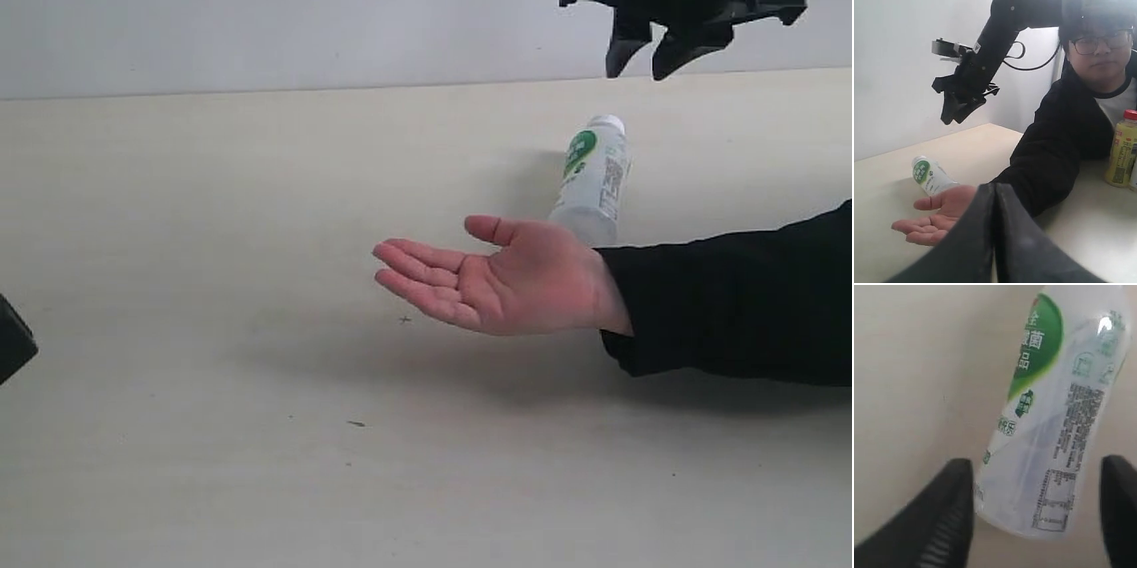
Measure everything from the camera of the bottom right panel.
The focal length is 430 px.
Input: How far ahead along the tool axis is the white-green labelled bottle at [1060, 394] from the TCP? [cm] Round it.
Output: 12 cm from the fingertips.
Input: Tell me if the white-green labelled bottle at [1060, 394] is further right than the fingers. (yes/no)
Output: Yes
